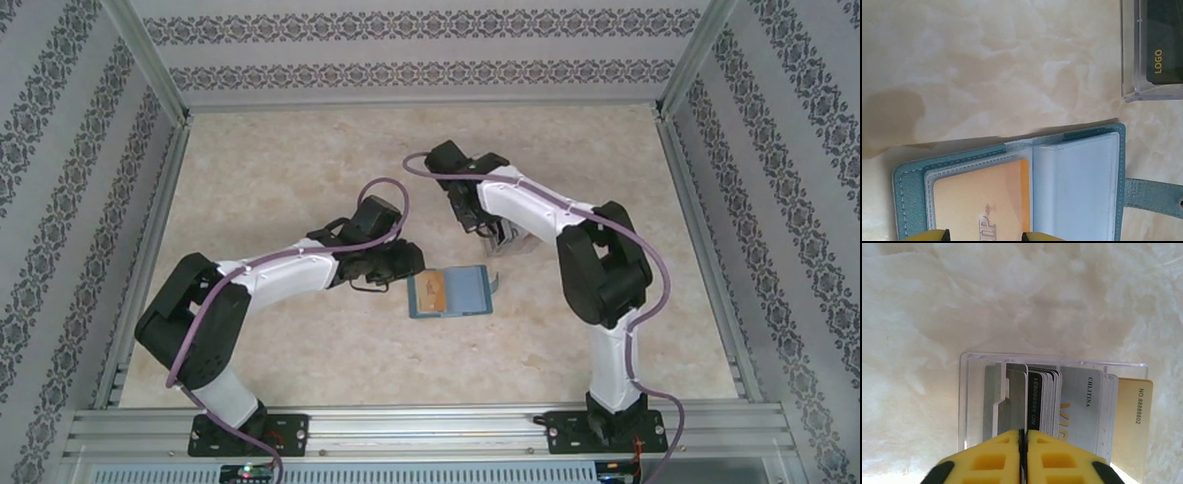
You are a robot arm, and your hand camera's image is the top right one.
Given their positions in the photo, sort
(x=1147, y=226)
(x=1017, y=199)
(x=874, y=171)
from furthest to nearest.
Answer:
(x=1147, y=226), (x=1017, y=199), (x=874, y=171)

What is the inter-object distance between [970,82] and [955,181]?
0.045 m

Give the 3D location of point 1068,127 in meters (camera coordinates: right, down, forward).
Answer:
(0.027, 0.004, 0.186)

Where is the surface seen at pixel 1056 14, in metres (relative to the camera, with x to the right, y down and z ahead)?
(0.018, -0.058, 0.170)

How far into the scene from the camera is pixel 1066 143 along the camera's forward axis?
0.567 ft

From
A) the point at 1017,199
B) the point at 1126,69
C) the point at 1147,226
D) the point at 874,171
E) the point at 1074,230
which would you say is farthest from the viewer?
the point at 1147,226

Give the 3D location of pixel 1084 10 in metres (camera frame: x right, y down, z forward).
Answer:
(0.035, -0.063, 0.184)

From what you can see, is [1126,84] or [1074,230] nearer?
[1074,230]

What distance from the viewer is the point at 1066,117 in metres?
0.183

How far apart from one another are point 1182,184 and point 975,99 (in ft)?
0.764

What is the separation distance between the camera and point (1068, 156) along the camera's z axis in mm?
172

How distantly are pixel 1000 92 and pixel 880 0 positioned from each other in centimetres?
6.7

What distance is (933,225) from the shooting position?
0.125 metres

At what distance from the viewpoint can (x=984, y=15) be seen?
14.1cm

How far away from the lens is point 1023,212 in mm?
156

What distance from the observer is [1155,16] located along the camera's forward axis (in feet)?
0.703

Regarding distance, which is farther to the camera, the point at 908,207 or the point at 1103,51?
the point at 1103,51

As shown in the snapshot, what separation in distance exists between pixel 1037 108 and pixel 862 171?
95mm

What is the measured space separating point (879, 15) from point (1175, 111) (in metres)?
0.239

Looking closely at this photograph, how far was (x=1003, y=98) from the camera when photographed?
0.502ft

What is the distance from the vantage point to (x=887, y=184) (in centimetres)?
11.9

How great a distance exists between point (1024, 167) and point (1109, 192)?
74 mm
